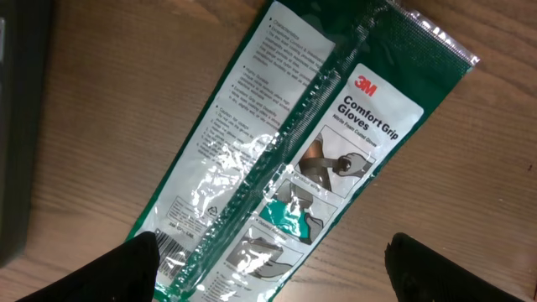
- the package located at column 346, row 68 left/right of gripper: right
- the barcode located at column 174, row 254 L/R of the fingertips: left
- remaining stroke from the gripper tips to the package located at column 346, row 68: 11.4 cm
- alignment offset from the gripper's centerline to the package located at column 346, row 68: right by 5.0 cm, then up by 4.3 cm
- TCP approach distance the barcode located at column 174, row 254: 9.3 cm
